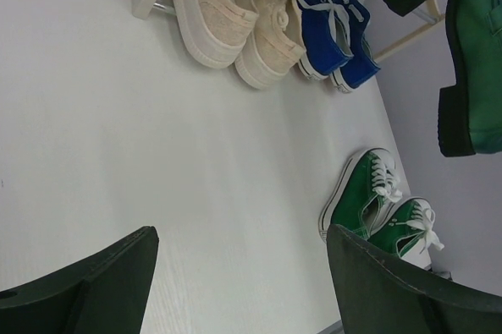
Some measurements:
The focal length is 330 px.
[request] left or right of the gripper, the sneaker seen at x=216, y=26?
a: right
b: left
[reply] b
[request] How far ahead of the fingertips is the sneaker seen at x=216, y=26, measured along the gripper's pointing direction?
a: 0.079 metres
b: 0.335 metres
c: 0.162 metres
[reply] b
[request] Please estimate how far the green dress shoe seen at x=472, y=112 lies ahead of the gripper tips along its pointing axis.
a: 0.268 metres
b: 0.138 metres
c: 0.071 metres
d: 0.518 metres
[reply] a
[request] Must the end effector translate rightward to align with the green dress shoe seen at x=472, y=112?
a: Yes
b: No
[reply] a
